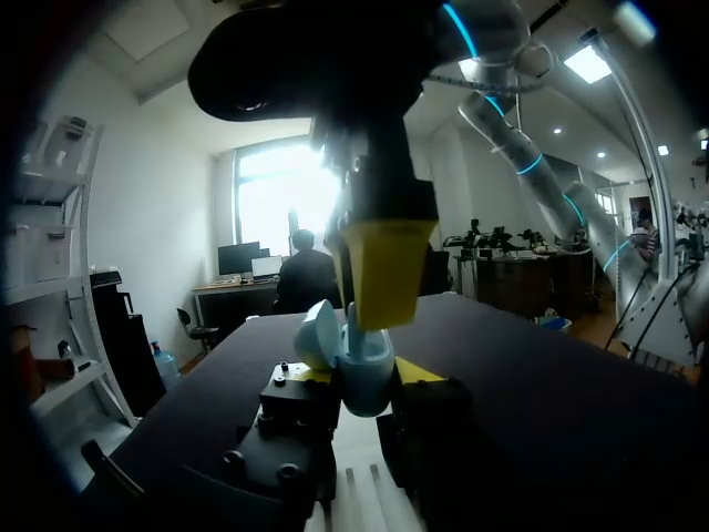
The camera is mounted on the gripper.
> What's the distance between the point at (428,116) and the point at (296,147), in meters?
1.74 meters
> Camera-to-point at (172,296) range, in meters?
1.65 meters
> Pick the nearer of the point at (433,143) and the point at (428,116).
the point at (428,116)
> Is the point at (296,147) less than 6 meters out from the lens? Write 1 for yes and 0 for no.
1
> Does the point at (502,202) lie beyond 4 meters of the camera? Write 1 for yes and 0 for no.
0
